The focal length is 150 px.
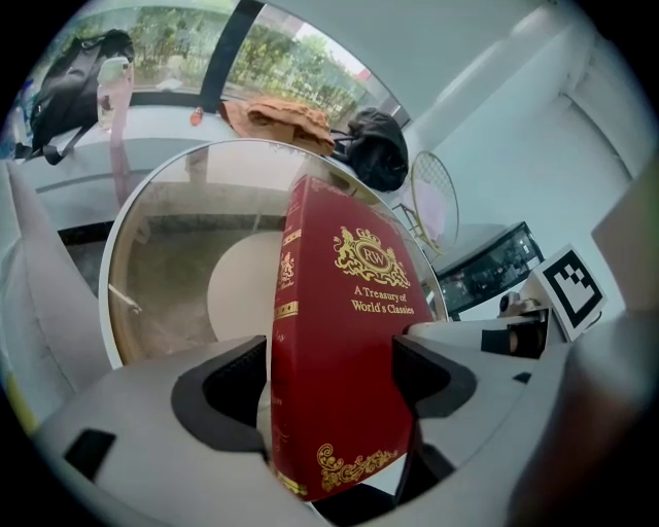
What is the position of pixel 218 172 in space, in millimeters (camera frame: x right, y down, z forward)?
(-191, -150, 211)

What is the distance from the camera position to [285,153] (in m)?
0.320

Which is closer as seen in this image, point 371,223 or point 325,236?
point 325,236

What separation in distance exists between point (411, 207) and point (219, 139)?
0.691 metres

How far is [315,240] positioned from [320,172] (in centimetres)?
34.8

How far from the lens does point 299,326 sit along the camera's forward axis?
0.092 meters

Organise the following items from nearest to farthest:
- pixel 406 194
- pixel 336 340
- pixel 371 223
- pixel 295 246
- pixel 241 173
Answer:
pixel 336 340
pixel 295 246
pixel 371 223
pixel 241 173
pixel 406 194

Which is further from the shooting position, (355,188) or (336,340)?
(355,188)

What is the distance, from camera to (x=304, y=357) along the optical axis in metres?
0.083

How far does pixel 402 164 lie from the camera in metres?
0.589

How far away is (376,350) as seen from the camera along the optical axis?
0.346ft

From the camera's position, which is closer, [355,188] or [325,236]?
[325,236]

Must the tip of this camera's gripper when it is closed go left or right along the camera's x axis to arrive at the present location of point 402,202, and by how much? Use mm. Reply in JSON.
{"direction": "right", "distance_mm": 298}

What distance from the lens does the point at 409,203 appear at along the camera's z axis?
1.919 feet

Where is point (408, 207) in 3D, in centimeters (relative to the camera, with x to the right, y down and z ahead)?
(32.4, -22.3, 59.8)

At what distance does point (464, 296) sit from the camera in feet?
4.141

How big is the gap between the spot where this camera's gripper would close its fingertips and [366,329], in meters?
0.019

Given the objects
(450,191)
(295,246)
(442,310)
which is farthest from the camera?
(450,191)

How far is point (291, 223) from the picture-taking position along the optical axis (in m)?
0.135

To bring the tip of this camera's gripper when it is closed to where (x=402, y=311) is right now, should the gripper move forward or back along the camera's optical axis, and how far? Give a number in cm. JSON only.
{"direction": "forward", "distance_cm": 2.9}

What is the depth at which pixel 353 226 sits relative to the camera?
0.524 ft

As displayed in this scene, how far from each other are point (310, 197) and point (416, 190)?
24.91 inches

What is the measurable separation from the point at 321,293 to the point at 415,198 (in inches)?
24.38

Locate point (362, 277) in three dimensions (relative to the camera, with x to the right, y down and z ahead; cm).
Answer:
(2.8, 1.5, 13.4)

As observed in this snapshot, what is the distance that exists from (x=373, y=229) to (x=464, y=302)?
69.09 inches

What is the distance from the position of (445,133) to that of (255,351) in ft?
3.486

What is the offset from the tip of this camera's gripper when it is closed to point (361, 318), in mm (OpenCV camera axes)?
(16, -8, 4)
